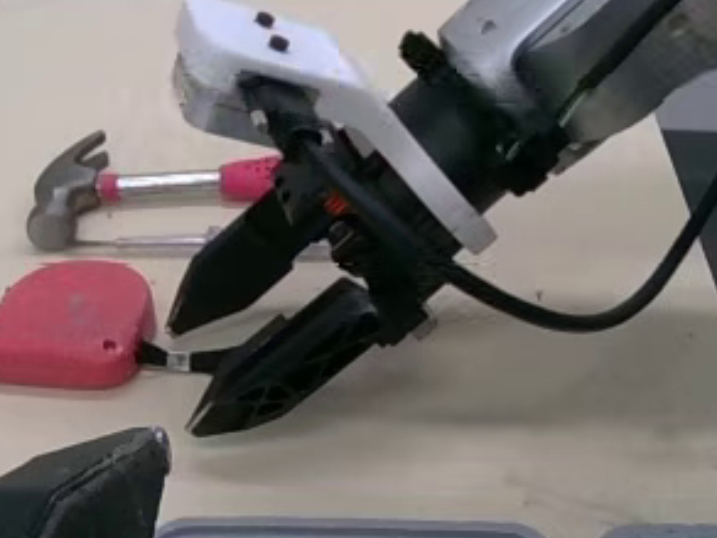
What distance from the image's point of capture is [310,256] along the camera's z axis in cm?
40.5

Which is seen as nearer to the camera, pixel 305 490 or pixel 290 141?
pixel 290 141

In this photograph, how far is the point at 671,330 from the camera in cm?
36.7

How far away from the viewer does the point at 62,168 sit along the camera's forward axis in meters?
0.439

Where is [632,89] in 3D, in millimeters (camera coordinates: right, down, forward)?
(81, -52, 285)

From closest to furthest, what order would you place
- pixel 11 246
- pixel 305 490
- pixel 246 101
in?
pixel 246 101
pixel 305 490
pixel 11 246

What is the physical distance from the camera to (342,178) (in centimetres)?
27.4

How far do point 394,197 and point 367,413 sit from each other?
8.5 centimetres

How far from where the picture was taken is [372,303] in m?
0.298

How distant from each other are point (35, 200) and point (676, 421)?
0.916 ft

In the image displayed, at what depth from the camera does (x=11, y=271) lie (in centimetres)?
40.9

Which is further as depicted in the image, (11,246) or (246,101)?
(11,246)

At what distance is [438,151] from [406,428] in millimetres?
97

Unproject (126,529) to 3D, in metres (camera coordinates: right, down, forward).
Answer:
(-0.021, 0.024, 0.087)

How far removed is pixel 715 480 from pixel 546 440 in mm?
57

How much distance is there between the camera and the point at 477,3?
0.990ft

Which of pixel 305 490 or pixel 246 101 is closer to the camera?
pixel 246 101

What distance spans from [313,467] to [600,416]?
0.102 metres

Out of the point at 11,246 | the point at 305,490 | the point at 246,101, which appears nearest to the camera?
the point at 246,101

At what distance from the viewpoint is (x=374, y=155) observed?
0.939 ft

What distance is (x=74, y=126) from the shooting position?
1.653ft

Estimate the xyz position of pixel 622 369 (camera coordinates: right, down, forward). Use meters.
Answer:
(0.098, 0.037, 0.350)

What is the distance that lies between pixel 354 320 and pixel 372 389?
57 millimetres
